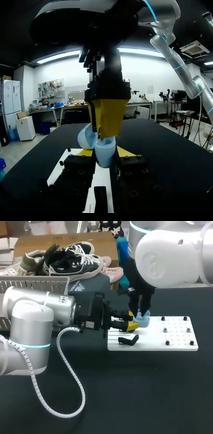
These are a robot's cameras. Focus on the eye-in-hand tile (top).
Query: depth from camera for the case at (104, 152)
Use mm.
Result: ~86 mm.
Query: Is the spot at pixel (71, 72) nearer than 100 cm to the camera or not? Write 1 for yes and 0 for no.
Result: 0
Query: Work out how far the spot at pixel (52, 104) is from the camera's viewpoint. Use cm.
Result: ~294.3 cm.
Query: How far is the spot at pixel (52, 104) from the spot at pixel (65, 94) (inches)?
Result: ~23.6 in.
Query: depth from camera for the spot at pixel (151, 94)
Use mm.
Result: ~2634 mm.
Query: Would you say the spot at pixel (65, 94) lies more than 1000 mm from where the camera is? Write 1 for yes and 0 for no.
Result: 1
